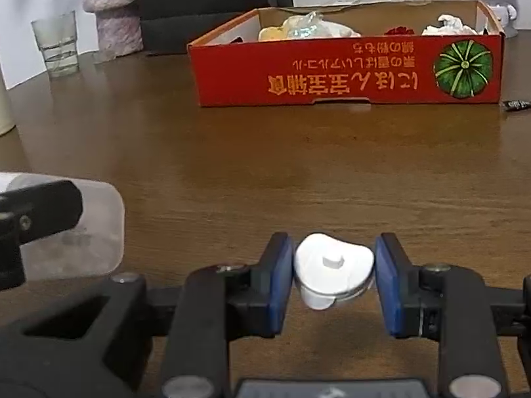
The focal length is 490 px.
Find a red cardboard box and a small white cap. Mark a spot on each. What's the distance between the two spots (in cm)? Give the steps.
Red cardboard box: pixel (392, 64), depth ≈ 47.7 cm
Small white cap: pixel (334, 271), depth ≈ 12.7 cm
Difference in the image plane ≈ 11.8 cm
Depth difference = 47.7 - 12.7 = 35.0 cm
Total distance = sqrt(difference in the image plane^2 + depth difference^2) = sqrt(11.8^2 + 35.0^2) = 36.9 cm
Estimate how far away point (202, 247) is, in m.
0.297
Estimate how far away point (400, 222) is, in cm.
30.5
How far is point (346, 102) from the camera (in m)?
0.512
